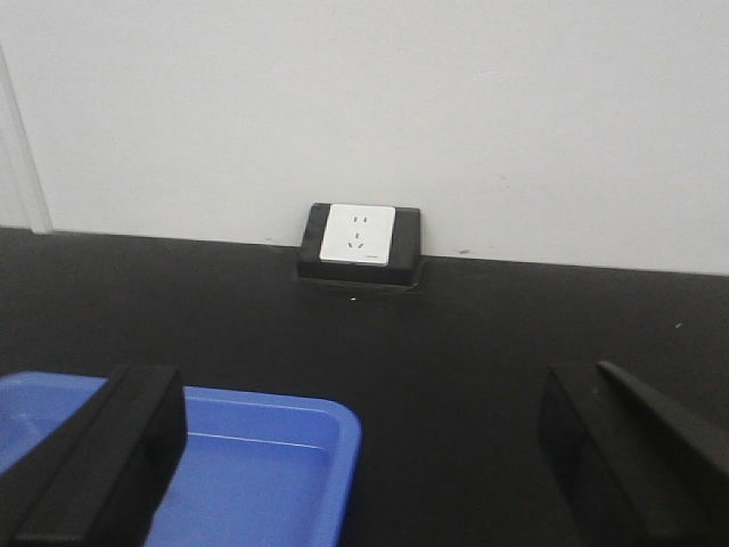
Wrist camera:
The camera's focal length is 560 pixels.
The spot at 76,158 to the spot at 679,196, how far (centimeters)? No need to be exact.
80 centimeters.
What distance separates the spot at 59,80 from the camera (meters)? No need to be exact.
0.77 meters.
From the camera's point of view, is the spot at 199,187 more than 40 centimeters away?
Yes.
